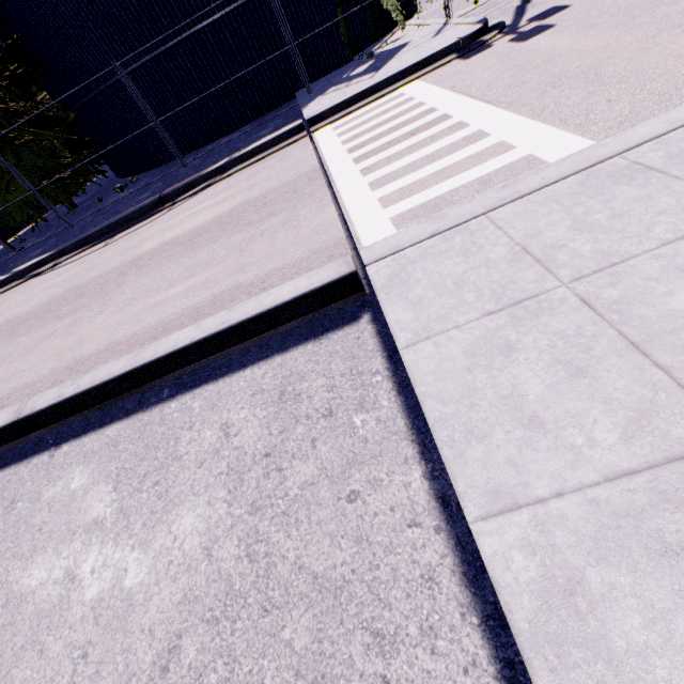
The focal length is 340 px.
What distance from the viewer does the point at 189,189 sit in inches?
385

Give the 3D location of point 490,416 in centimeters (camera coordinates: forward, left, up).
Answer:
(201, -87, -44)

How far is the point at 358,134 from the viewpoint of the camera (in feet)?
24.5

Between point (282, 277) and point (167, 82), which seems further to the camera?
point (167, 82)

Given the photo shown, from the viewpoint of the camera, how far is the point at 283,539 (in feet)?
8.05

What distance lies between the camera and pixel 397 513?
2.29 m

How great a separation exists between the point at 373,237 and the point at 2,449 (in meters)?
5.59

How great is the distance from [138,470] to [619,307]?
4.33 metres

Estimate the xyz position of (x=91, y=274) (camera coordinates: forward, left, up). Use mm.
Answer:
(8211, 6017, 1629)

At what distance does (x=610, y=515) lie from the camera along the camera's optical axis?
151 cm

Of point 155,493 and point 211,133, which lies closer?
point 155,493

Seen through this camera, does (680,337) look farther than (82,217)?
No

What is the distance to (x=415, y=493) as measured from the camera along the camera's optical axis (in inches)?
91.7

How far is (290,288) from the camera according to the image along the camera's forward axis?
376 cm

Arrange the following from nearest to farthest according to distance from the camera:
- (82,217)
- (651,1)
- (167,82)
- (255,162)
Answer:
(651,1) → (255,162) → (167,82) → (82,217)

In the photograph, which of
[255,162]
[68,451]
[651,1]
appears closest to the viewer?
[68,451]

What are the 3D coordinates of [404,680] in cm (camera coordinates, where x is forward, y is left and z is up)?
(171, -31, -170)

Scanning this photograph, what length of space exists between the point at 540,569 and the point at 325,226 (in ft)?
15.3

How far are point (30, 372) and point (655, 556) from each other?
7782 millimetres

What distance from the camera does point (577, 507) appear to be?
1.58 metres

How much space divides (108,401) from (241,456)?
7.46ft

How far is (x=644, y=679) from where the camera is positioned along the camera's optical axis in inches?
46.9

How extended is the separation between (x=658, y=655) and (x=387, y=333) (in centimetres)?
260
